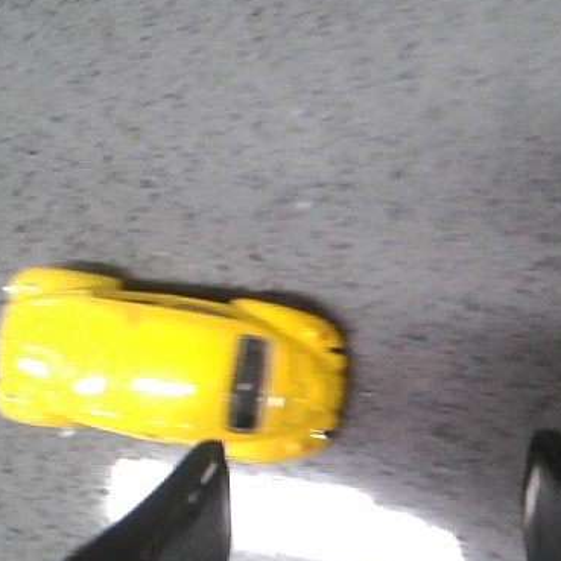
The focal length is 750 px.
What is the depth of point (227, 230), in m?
0.243
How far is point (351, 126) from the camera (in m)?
0.242
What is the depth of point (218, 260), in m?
0.243
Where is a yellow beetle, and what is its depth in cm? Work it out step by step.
Location: (247, 373)
Opposite edges: (157, 440), (182, 297)
Size in the image = √((182 − 157)² + (440 − 297)²) = 145 px
True size ≈ 4.1 cm
Distance = focal length × true size ÷ size in the image = 750 × 4.1 ÷ 145 = 21.2 cm
